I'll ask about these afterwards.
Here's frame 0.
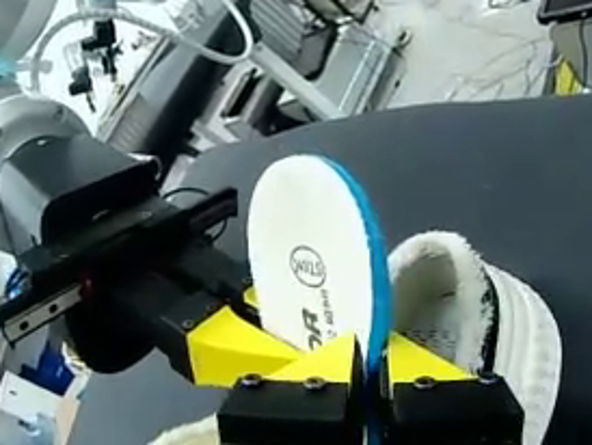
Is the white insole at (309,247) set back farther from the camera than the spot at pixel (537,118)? Nope.
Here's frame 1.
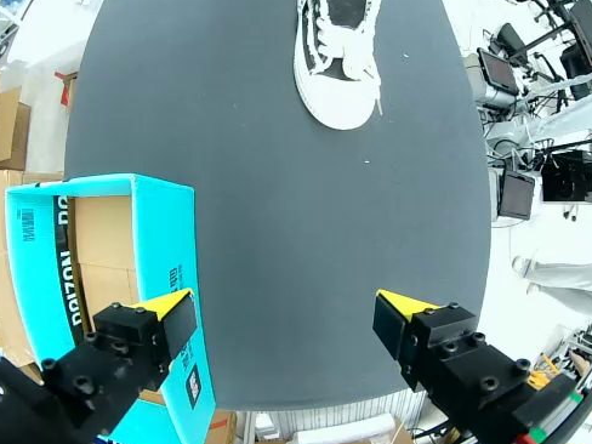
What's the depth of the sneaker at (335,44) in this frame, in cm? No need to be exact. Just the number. 23
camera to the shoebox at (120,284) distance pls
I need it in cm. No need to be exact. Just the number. 30
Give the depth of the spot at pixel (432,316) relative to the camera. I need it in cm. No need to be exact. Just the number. 8
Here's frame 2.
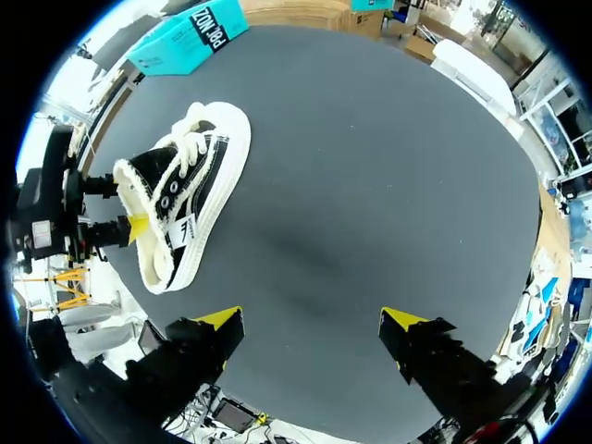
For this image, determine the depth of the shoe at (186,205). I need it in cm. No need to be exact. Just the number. 18
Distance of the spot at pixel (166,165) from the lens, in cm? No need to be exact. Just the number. 14
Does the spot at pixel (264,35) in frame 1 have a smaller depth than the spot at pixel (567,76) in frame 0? Yep.
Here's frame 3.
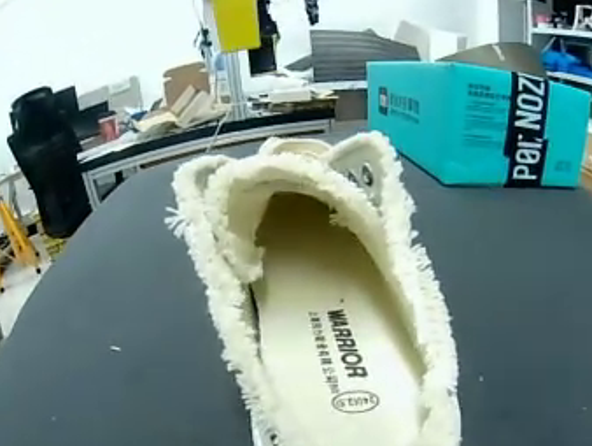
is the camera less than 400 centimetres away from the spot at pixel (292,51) Yep.
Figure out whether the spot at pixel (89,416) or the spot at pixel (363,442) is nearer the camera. spot at pixel (363,442)
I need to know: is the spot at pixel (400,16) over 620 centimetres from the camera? Nope.
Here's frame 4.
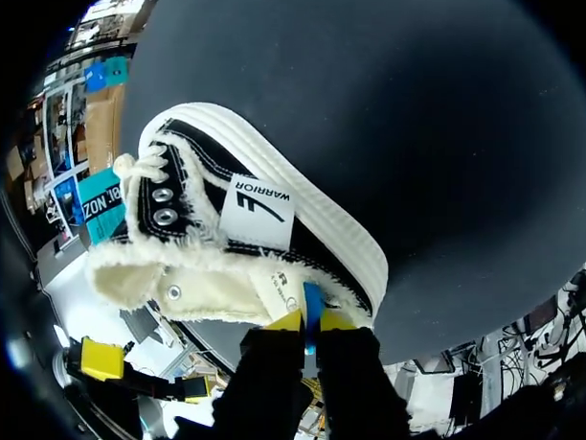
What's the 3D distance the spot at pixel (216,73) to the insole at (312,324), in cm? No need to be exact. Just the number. 20
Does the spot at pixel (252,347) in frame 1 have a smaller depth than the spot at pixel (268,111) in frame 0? Yep.
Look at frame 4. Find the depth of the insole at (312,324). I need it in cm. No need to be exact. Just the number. 8
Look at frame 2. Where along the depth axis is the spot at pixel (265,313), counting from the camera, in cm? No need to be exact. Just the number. 21
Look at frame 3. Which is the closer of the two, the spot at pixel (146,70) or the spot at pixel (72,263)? spot at pixel (72,263)
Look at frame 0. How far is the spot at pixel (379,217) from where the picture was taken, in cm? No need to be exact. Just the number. 27
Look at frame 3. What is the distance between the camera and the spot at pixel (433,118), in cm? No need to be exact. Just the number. 41
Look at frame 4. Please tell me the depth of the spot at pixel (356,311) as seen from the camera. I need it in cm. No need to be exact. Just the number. 9
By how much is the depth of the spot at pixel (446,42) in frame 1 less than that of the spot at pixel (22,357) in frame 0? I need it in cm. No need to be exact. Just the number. 338
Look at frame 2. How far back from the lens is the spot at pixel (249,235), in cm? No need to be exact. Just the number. 22
